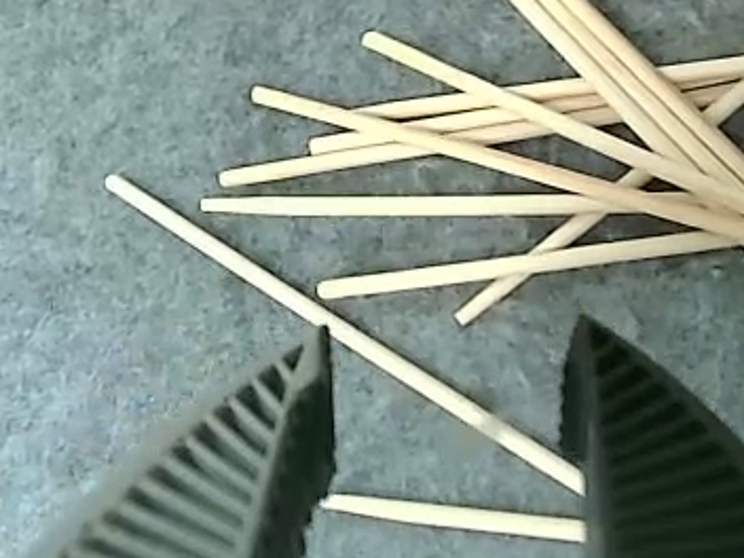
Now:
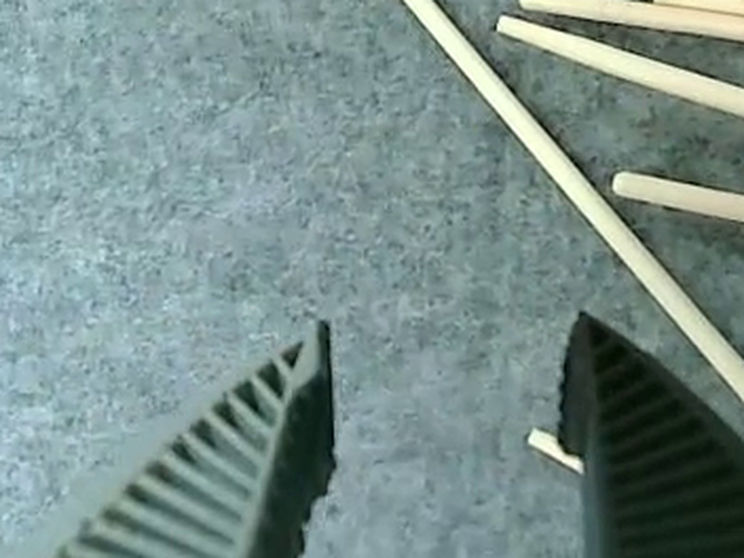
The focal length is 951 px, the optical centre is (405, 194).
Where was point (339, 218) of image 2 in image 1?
[138, 388]
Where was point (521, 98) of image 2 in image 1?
[244, 252]
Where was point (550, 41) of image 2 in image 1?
[252, 205]
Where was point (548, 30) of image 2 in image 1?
[248, 198]
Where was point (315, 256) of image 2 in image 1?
[129, 424]
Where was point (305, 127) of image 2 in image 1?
[94, 328]
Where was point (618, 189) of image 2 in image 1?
[327, 294]
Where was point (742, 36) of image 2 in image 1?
[378, 159]
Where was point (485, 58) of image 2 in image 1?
[210, 232]
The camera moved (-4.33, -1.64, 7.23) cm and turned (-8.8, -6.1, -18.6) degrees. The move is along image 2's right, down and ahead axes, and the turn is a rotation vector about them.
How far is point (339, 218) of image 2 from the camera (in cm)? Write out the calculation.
Match in image 1: (138, 388)
Lens distortion: small
With the camera's turn undone = (138, 388) rotated by (8.8, 6.1, 18.6) degrees = (223, 164)
Shift in x = 223 - 339 = -116 px
Pixels from centre = 223 - 405 = -182 px
Depth = (focal length · move right - pixels from centre · move ahead) / shift = (951 · (-4.33) - (-182) · 7.23) / (-116) = (-4117.83 - (-1315.86)) / (-116) = -2801.97 / (-116) = 24.2 cm
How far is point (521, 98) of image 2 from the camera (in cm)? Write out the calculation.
Match in image 1: (244, 252)
Lens distortion: small
With the camera's turn undone = (244, 252) rotated by (8.8, 6.1, 18.6) degrees = (358, 70)
Shift in x = 358 - 521 = -163 px
Pixels from centre = 358 - 405 = -47 px
Depth = (focal length · move right - pixels from centre · move ahead) / shift = (951 · (-4.33) - (-47) · 7.23) / (-163) = (-4117.83 - (-339.81)) / (-163) = -3778.02 / (-163) = 23.2 cm
